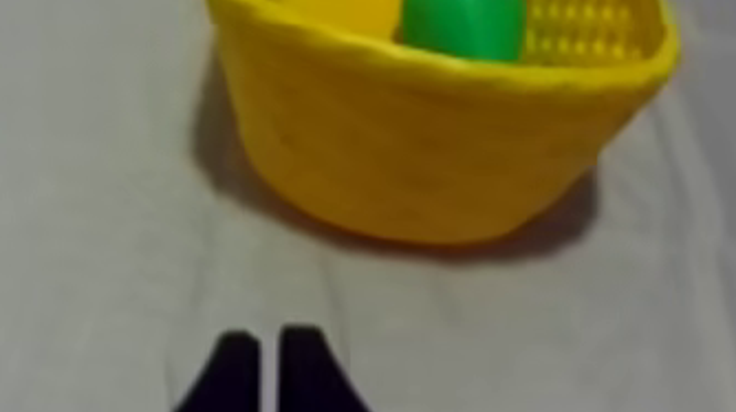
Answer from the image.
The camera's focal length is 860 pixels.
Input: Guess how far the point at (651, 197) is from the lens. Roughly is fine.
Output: around 39 centimetres
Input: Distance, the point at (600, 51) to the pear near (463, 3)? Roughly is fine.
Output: around 7 centimetres
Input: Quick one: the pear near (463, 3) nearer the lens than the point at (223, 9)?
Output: nope
